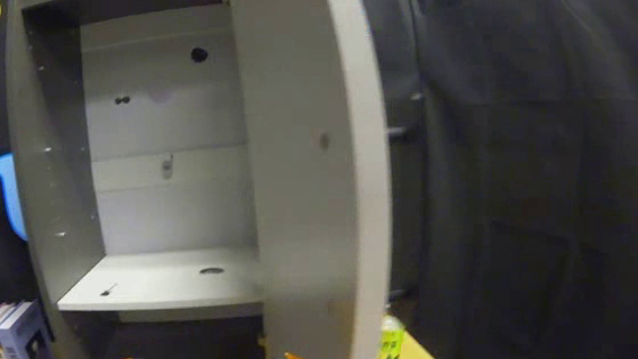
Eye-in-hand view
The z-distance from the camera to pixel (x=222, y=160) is 76 cm.
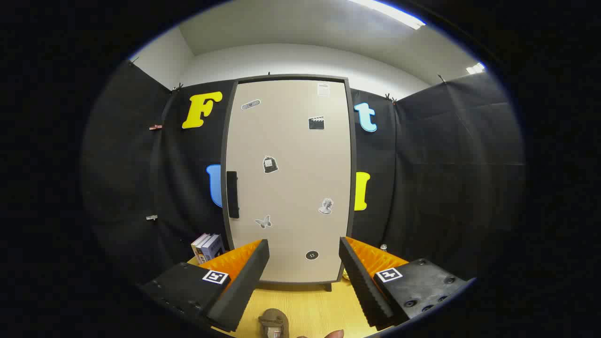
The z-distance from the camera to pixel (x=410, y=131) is 86 cm.
